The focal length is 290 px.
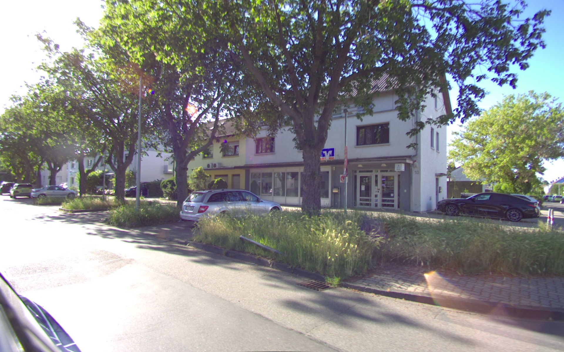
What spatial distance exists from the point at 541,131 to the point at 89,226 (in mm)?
35688

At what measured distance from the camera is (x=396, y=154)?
1770 cm

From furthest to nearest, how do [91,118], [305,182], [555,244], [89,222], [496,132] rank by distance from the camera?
1. [496,132]
2. [91,118]
3. [89,222]
4. [305,182]
5. [555,244]

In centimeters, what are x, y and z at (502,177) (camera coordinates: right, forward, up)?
(2312, 3010, -22)

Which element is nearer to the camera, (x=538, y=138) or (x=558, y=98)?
(x=538, y=138)

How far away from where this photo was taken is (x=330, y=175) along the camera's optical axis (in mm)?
26201

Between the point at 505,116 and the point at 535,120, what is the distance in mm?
2448

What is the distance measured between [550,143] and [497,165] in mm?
6791

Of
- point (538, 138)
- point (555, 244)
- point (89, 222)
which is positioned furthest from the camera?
point (538, 138)

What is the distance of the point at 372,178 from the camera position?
61.6 ft

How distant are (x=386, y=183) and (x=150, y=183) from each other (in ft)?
105

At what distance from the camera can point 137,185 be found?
36.0 metres

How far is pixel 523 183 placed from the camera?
30.1 m

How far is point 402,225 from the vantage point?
7.17 meters

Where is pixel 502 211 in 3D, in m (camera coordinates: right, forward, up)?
(11.95, 15.60, -1.91)

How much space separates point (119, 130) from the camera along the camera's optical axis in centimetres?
1992

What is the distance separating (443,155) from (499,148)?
12.0 metres

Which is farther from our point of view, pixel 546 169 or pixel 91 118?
pixel 546 169

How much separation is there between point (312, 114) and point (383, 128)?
1340 cm

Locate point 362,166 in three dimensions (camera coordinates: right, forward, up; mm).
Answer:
(5403, 18650, 526)

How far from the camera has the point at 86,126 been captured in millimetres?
19943

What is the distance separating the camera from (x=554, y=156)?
31214mm

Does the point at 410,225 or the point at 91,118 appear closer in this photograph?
the point at 410,225
